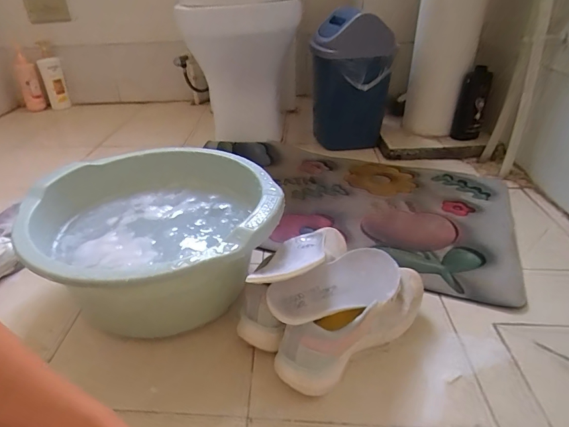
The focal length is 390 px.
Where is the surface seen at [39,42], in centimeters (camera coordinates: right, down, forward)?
(-105.5, -73.4, 157.7)

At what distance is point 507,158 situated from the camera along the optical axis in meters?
1.014

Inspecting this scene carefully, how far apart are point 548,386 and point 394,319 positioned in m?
0.201

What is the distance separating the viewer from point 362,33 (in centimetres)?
97.2

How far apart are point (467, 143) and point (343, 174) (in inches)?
14.17

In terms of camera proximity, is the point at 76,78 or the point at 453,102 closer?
the point at 453,102

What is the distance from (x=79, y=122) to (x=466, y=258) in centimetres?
174.1

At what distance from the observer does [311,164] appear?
42.57 inches

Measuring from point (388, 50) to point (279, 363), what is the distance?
2.749 ft

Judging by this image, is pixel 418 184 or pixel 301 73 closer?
pixel 418 184

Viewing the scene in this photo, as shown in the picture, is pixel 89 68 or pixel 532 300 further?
pixel 89 68

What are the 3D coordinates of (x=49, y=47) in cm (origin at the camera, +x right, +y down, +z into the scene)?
(-103.4, -72.9, 161.3)

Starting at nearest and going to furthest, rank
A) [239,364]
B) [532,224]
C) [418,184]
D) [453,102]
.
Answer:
[239,364], [532,224], [418,184], [453,102]

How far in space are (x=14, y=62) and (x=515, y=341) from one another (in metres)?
1.979

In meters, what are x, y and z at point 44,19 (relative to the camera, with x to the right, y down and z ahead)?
(-1.045, -0.844, 1.598)

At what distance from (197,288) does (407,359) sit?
31.5 cm

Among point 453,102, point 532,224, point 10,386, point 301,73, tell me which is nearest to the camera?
point 10,386

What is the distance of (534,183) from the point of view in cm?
97.9

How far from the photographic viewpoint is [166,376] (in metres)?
0.526

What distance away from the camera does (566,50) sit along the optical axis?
87.3cm

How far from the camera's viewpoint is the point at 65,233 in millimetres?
629

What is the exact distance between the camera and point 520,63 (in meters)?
0.948

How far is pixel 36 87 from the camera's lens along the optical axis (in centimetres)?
160.0
